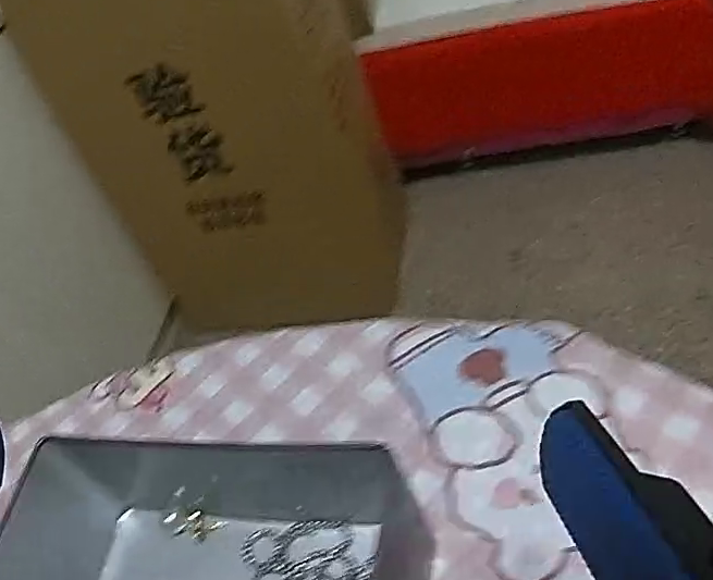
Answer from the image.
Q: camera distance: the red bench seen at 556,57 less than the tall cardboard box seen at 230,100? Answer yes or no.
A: No.
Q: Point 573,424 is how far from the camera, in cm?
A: 10.3 centimeters.
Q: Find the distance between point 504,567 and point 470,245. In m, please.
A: Best guess: 1.157 meters.
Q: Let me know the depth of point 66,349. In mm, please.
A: Maybe 1065 millimeters.
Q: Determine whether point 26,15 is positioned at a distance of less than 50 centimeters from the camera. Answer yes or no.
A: No.
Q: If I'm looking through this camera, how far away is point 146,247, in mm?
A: About 1244 millimeters from the camera.
